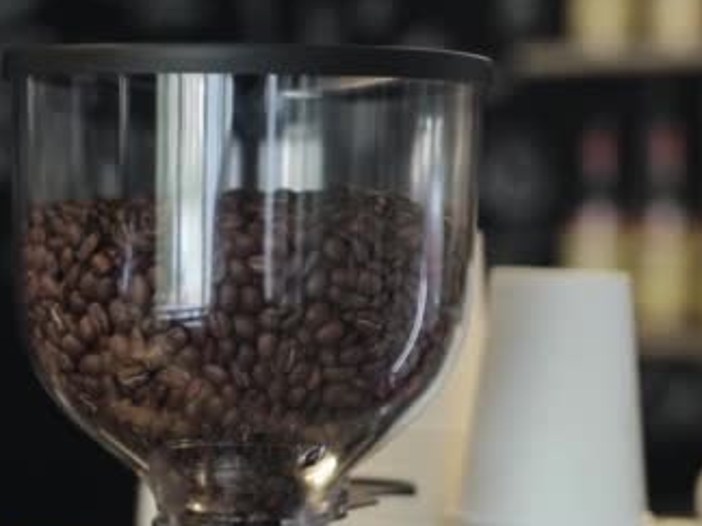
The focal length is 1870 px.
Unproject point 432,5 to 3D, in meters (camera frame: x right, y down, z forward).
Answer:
(0.19, -0.60, 4.32)

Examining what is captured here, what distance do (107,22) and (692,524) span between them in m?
2.80

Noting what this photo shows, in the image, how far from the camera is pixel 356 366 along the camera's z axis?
37.3 inches

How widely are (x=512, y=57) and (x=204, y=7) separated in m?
0.69

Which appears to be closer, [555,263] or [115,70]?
[115,70]

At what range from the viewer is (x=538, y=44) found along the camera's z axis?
13.0ft

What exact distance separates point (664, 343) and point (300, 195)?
2841 millimetres

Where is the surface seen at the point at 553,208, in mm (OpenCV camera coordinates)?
(452, -121, 4157)

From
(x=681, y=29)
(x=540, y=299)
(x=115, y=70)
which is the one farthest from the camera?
(x=681, y=29)

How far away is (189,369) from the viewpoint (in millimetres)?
919

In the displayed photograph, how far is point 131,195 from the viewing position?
3.07 feet

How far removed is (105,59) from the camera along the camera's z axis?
0.91 meters

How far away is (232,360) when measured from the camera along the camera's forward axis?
0.92 m

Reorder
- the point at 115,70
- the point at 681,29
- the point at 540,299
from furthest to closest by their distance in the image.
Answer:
the point at 681,29 → the point at 540,299 → the point at 115,70

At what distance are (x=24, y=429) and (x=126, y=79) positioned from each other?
2978mm

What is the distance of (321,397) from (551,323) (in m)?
0.23

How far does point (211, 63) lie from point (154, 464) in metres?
0.22

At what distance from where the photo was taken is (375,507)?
3.89 feet

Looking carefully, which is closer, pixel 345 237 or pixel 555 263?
pixel 345 237

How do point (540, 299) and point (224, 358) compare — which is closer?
point (224, 358)

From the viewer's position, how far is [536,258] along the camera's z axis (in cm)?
417

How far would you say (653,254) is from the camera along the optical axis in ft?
12.1

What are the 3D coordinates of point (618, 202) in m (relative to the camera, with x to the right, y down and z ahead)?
(0.57, -0.13, 3.99)
